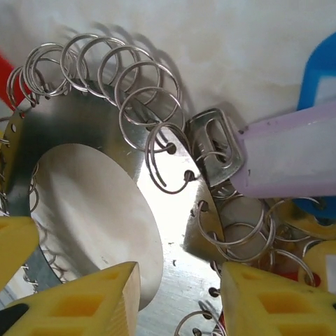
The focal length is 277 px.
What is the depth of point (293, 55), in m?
0.076
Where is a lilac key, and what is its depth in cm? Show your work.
Location: (312, 155)
Edge pixels: (315, 106), (319, 195)
Apparent size = sqrt((319 - 315)^2 + (195 - 106)^2) = 89 px
Real size: about 2.4 cm
Distance = focal length * real size / apparent size = 277 * 2.4 / 89 = 7.5 cm
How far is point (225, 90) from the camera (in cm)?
8.9
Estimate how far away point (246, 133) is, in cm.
8.7
